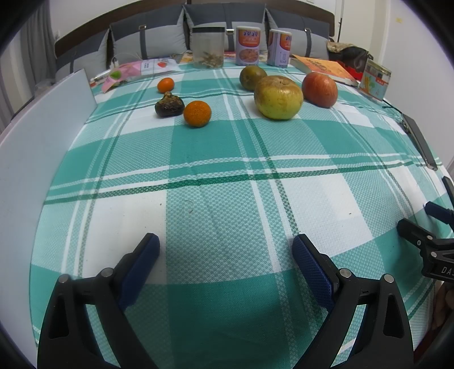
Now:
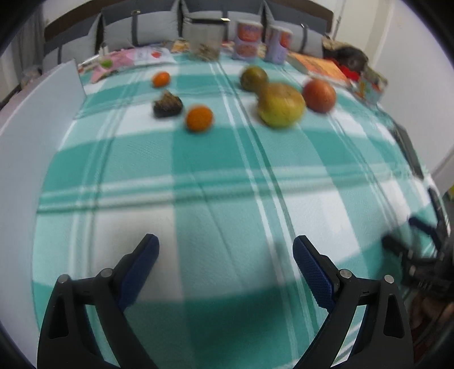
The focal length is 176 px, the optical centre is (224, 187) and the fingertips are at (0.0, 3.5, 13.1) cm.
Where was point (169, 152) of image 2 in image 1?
[168, 146]
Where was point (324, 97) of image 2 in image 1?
[325, 90]
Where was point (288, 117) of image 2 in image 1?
[286, 108]
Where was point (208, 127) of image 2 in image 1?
[207, 122]
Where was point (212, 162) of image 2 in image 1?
[209, 152]
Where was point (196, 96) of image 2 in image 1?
[198, 98]
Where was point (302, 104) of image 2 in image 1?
[300, 94]
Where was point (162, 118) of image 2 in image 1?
[165, 117]
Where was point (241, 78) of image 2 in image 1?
[240, 78]
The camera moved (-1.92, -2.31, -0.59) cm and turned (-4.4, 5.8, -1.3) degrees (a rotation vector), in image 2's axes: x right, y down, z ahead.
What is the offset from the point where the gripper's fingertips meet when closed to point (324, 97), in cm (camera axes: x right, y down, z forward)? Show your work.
In image 1: (325, 90)
Lens distortion: too large to triangulate
Depth by eye ≈ 22.4 cm
Right of the camera ≈ 16.3 cm
Down from the camera ≈ -14.7 cm
From the fingertips = (right, down, depth) - fingertips = (16.3, -14.7, 22.4) - (0.0, 3.5, 13.1) = (16.3, -18.2, 9.3) cm
Between the fingers? no
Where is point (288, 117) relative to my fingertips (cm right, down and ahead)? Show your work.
In image 1: (286, 108)
Lens distortion: too large to triangulate
Depth by eye ≈ 18.5 cm
Right of the camera ≈ 7.6 cm
Down from the camera ≈ -8.3 cm
From the fingertips = (right, down, depth) - fingertips = (7.6, -8.3, 18.5) - (0.0, 3.5, 13.1) = (7.6, -11.8, 5.4) cm
Between the fingers? no
